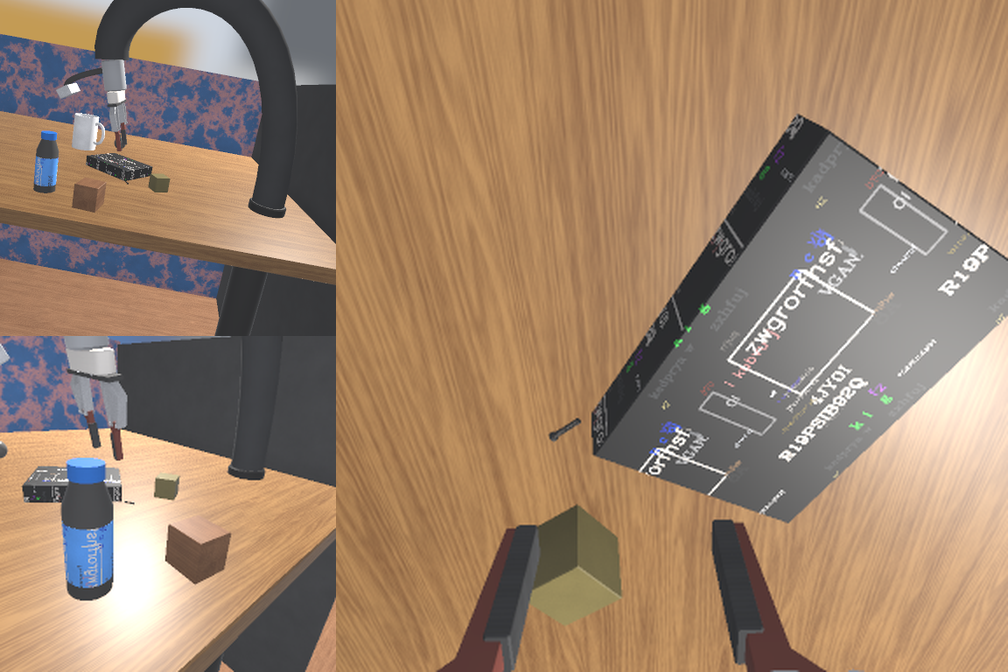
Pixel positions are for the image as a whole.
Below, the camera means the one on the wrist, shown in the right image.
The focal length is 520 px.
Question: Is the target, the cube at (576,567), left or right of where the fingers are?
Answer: left

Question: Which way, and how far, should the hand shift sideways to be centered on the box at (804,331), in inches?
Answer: right: 2.6 inches

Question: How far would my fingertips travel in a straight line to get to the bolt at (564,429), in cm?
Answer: about 8.8 centimetres

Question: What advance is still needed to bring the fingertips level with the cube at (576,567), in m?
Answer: about 0.064 metres

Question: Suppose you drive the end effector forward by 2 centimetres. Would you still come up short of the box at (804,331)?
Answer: yes

